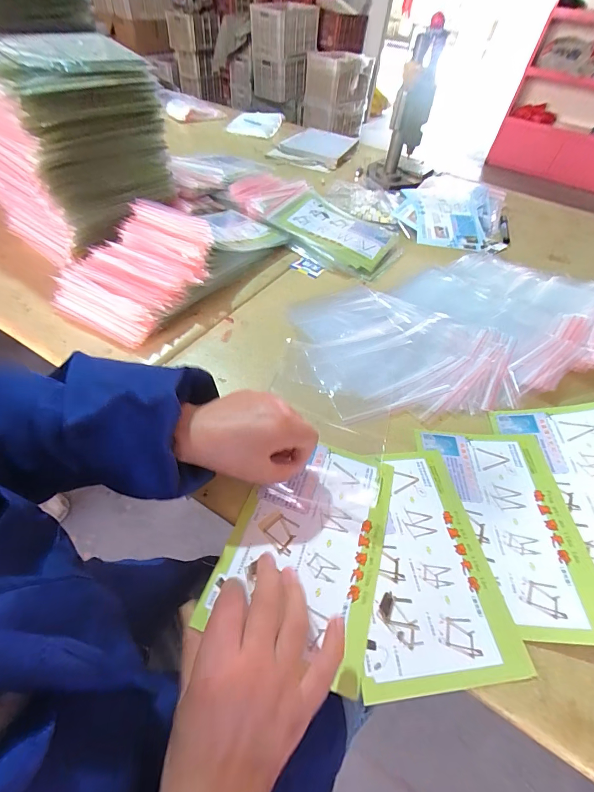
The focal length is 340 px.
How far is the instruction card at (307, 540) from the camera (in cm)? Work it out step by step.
Edge pixels: (320, 445), (355, 699)
Actual size ≈ 24.9 cm
Apparent size = √((355 - 320)² + (699 - 445)²) = 256 px
Depth = focal length × actual size / apparent size = 340 × 24.9 / 256 = 33.1 cm
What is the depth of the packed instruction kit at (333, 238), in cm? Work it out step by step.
Edge pixels: (281, 208), (386, 262)
Actual size ≈ 23.8 cm
Apparent size = √((386 - 281)² + (262 - 208)²) = 118 px
Depth = focal length × actual size / apparent size = 340 × 23.8 / 118 = 68.6 cm
